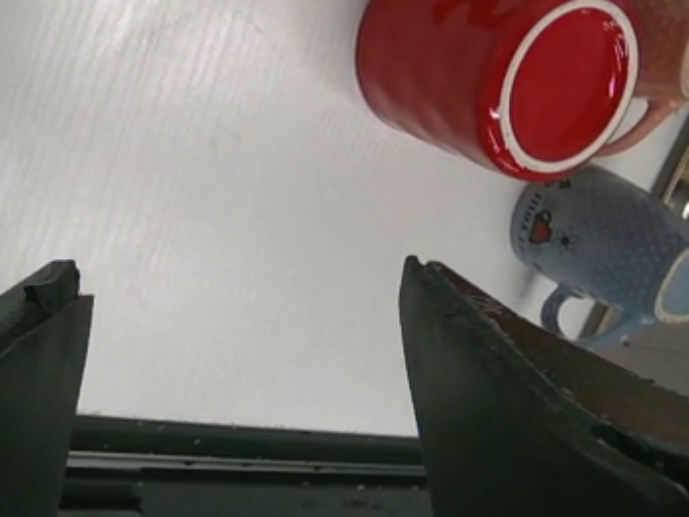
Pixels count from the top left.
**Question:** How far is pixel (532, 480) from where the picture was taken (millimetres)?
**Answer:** It's 85 millimetres away.

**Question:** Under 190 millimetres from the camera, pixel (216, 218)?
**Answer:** no

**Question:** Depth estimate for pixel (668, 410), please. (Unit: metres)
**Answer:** 0.08 metres, roughly.

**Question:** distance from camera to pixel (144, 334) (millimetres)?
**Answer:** Looks like 356 millimetres.

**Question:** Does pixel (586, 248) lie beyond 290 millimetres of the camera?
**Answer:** yes

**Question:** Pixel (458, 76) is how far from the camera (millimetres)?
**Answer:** Looks like 298 millimetres.

